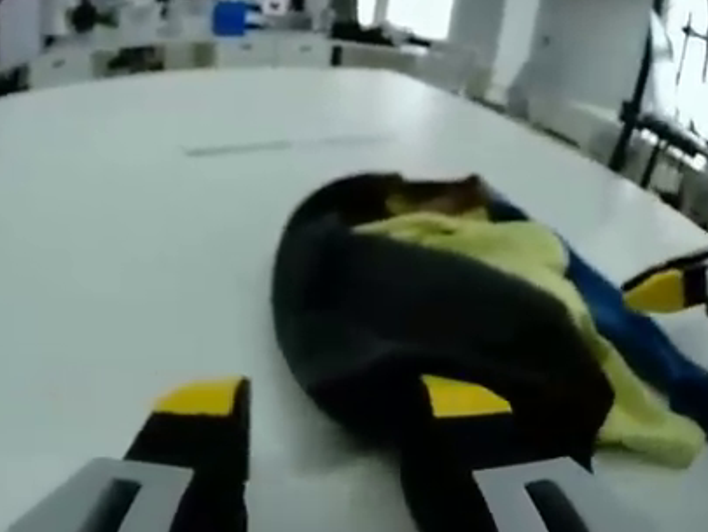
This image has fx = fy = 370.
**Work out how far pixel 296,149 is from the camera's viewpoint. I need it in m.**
0.408 m.

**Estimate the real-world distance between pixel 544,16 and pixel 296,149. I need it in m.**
5.055 m.

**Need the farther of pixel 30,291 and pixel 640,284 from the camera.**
Pixel 640,284.

